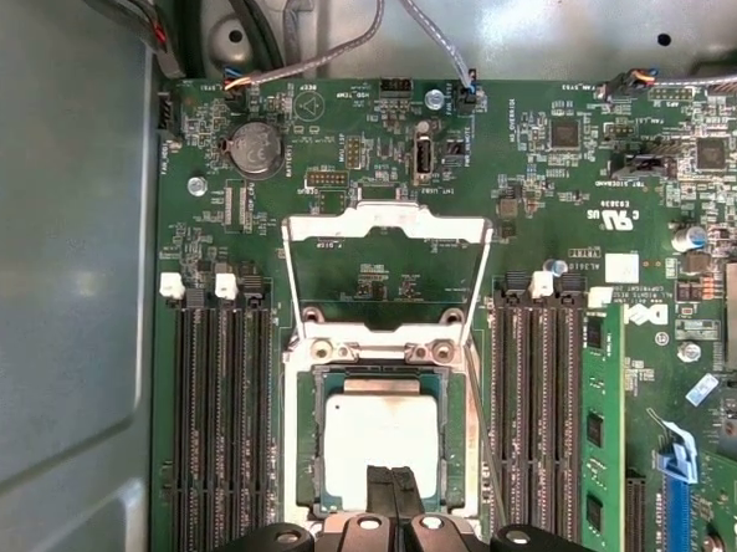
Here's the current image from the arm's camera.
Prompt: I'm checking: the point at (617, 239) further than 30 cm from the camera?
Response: Nope.

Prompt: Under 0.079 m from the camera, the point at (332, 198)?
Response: Nope.

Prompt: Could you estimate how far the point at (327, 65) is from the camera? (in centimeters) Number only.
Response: 21.4

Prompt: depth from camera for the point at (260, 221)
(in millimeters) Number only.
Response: 196

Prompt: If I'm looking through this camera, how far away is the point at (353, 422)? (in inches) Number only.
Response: 7.2

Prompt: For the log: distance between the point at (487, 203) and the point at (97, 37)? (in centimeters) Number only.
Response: 14.9

